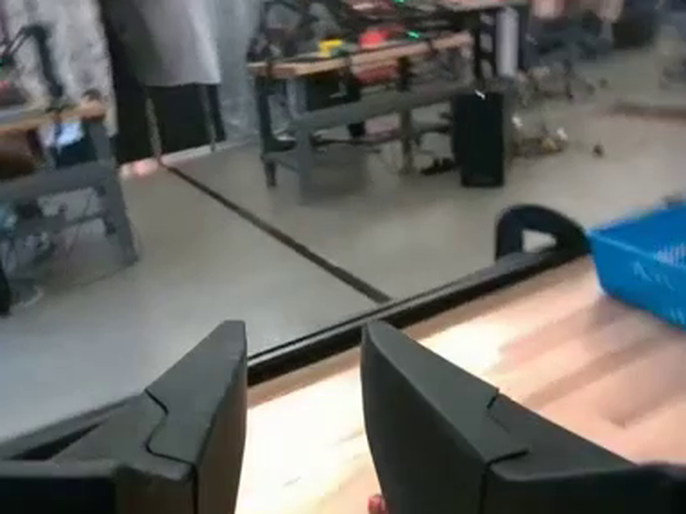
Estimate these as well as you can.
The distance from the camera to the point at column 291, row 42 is 3.62 m.
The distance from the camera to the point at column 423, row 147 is 4.32 m.
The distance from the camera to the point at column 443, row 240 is 2.98 m.
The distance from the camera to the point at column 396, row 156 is 4.29 m.
